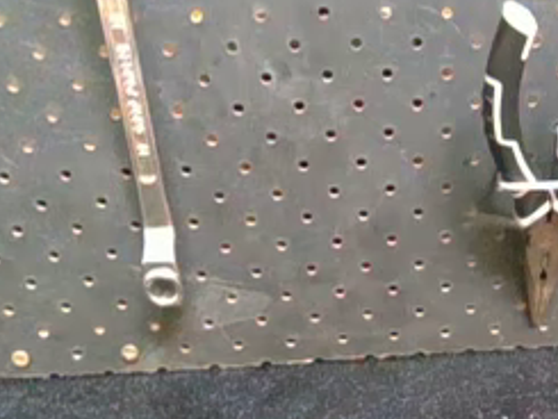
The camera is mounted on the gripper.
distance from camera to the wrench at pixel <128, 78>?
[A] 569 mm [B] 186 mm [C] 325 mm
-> C
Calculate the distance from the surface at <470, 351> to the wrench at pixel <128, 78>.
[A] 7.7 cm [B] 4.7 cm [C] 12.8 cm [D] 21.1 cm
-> D
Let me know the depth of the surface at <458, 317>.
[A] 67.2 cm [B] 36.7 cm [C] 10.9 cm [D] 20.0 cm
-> B
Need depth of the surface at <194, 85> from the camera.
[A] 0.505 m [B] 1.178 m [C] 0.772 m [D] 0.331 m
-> D
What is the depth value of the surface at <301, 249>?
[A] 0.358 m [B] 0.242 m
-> A
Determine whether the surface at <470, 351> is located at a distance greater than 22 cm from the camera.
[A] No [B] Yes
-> B
